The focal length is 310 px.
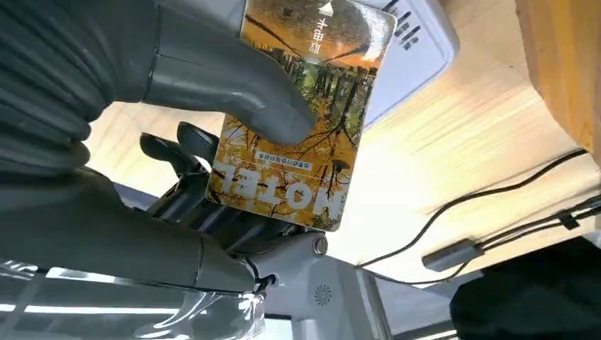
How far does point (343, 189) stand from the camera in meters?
0.13

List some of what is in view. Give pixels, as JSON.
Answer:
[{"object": "card", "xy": [327, 145]}, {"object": "white sensor", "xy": [418, 43]}]
